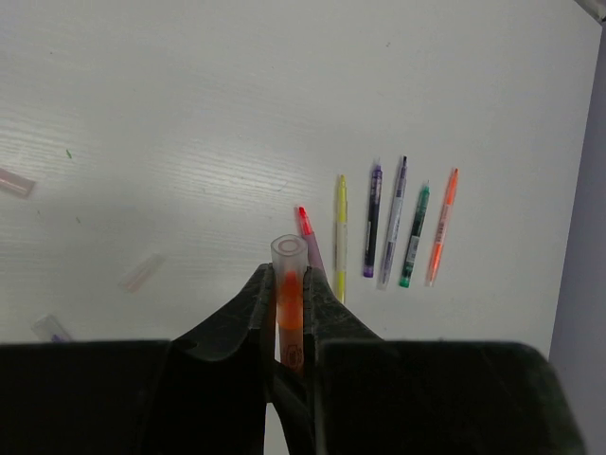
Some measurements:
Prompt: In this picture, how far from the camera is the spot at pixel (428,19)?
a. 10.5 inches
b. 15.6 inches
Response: b

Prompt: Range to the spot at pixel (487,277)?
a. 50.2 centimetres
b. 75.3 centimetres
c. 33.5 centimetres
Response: a

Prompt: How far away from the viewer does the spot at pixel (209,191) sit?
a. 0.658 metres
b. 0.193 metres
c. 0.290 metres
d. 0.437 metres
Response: c

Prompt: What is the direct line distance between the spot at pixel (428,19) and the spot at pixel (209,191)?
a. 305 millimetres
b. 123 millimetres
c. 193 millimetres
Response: a

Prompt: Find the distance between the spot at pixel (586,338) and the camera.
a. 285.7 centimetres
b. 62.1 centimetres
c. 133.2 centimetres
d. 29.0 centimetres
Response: b

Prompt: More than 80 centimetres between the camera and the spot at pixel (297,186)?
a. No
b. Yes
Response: a

